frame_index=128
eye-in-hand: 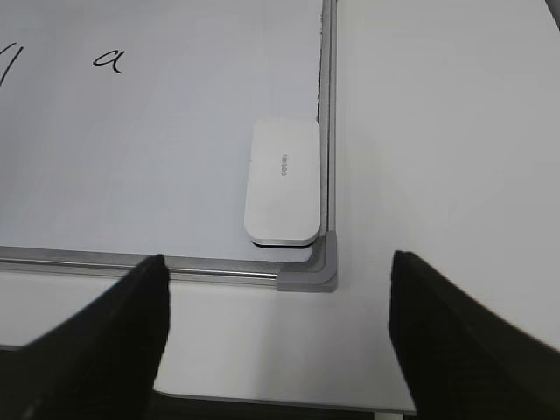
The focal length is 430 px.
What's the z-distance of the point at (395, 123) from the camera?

438 mm or so.

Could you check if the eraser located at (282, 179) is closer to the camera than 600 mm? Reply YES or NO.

YES

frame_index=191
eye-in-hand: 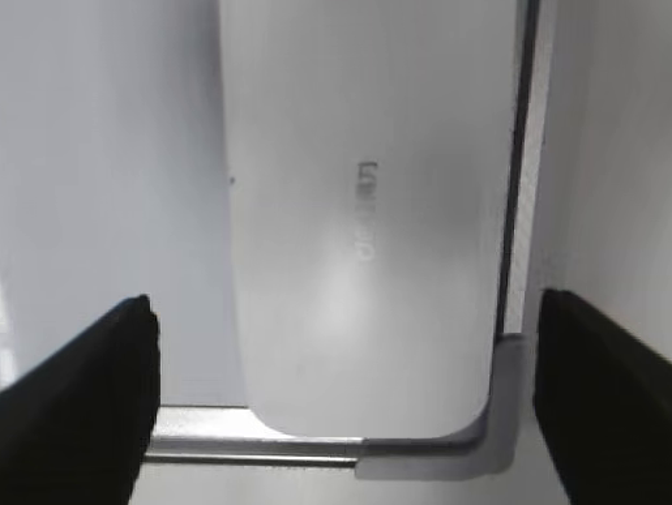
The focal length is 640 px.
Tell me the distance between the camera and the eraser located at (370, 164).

148 mm.

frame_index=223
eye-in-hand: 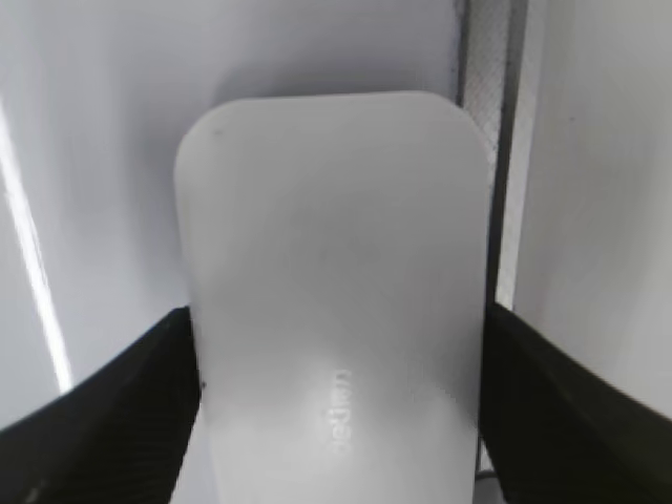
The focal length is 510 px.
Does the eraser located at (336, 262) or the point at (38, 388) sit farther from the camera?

I'd go with the point at (38, 388).

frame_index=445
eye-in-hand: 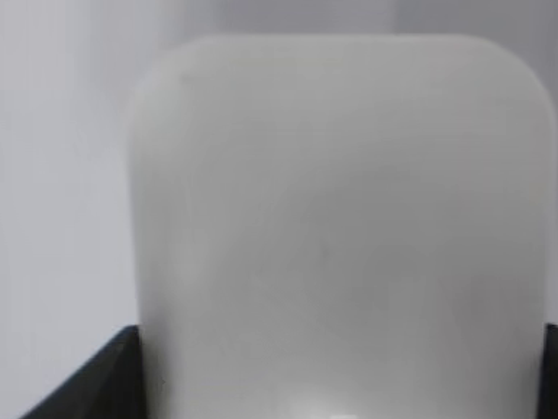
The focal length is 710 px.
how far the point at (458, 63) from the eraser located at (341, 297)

Straight line: 40 mm.

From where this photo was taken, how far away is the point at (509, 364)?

I'd estimate 110 mm.

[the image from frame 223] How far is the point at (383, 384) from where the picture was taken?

Close to 109 mm.

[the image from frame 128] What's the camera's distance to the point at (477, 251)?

That's 354 mm.

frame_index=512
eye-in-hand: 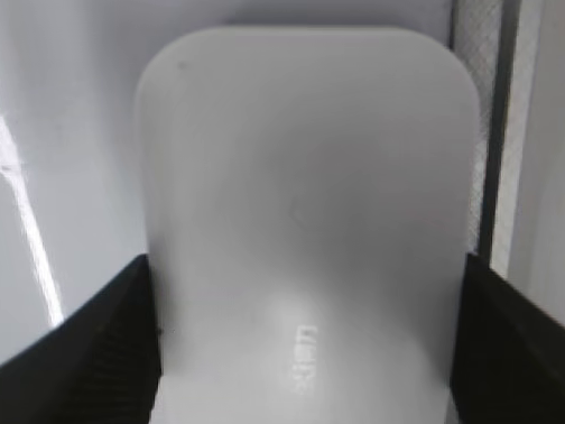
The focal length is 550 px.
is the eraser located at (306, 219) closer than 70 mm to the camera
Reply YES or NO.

NO

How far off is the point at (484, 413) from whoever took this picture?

About 96 mm from the camera.

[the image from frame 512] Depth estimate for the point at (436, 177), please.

Its depth is about 108 mm.

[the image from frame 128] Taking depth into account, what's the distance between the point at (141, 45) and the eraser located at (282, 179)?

It comes to 286 mm.

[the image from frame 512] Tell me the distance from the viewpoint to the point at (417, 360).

The point at (417, 360) sits about 118 mm away.

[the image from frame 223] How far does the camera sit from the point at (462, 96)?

Roughly 129 mm.

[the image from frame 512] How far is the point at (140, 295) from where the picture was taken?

The point at (140, 295) sits about 102 mm away.

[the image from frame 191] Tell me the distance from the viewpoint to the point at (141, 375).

That's 113 mm.

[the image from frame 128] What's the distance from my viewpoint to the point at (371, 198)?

Depth: 388 mm.

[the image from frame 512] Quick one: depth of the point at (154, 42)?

Roughly 129 mm.

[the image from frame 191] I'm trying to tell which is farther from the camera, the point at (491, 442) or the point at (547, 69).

My answer is the point at (491, 442).

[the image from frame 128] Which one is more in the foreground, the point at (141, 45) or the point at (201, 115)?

The point at (201, 115).

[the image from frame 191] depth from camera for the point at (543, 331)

Looks like 115 mm.

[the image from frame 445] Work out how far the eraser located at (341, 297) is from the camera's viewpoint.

That's 110 mm.

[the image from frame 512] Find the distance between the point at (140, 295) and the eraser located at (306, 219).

~34 mm

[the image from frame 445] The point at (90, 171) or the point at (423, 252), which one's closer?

It's the point at (423, 252).

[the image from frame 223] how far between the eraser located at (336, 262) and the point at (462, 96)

Best guess: 57 mm.

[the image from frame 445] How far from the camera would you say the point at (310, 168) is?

It's roughly 106 mm from the lens.

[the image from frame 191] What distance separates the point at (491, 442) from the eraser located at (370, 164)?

Straight line: 105 mm.

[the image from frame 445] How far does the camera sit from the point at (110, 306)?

Its depth is about 214 mm.

